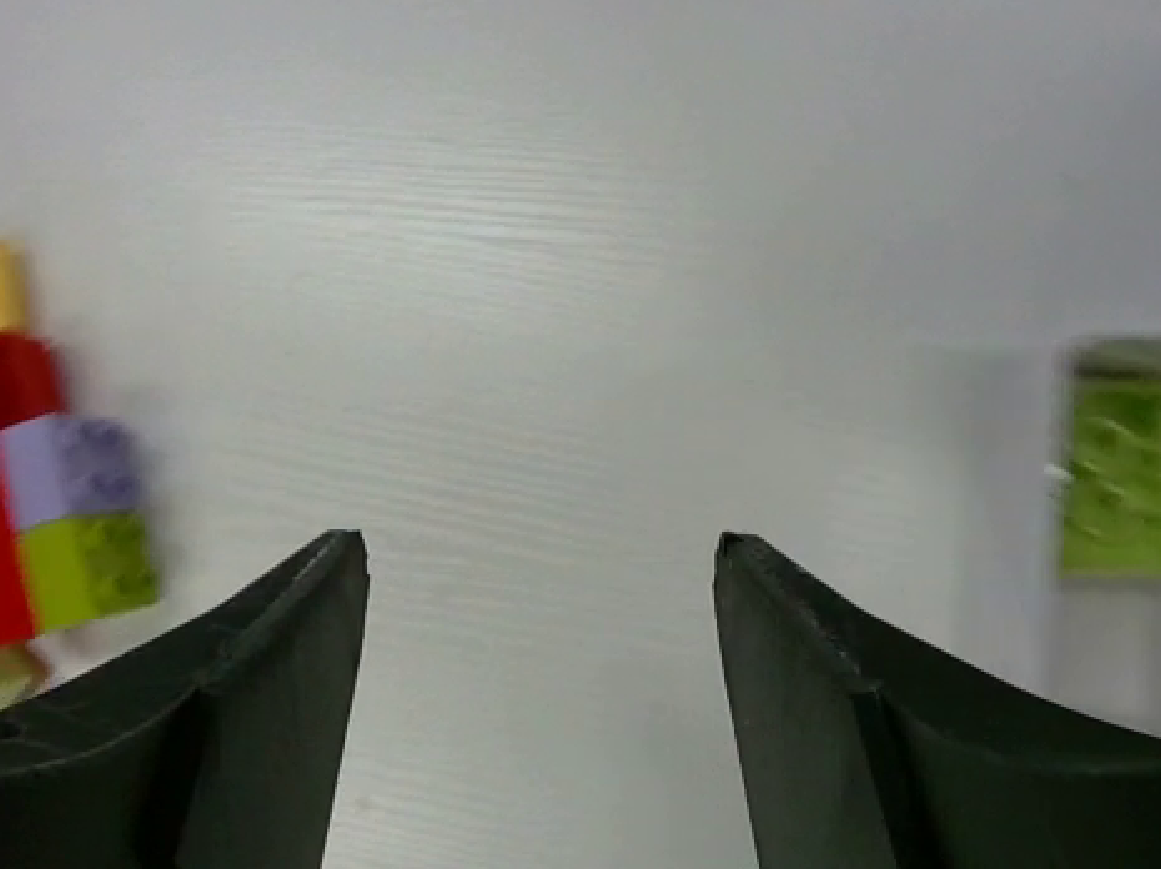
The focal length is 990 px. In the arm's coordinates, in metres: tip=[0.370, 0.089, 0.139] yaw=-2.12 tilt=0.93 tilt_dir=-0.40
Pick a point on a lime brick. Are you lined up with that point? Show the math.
Lime brick: pixel (1124, 475)
Where the gripper would land, going straight down: (633, 515)
Error right in the picture ≈ 0.122 m
Error up in the picture ≈ 0.011 m
Picture right, in the arm's axes = (cos(yaw), sin(yaw)) = (cos(-2.12), sin(-2.12)) = (-0.522, -0.853)
Picture up, in the arm's axes = (-sin(yaw), cos(yaw)) = (0.853, -0.522)
Move = error right * picture right + error up * picture up = 0.122 * (-0.522, -0.853) + 0.011 * (0.853, -0.522) = (-0.054, -0.110) m
New position = tip + move = (0.370, 0.089) + (-0.054, -0.110) = (0.316, -0.021) m
Length of the move = sqrt((-0.054)^2 + (-0.110)^2) = 0.123 m
Lined up (within 0.02 m)? 0.123 >= 0.02, so no
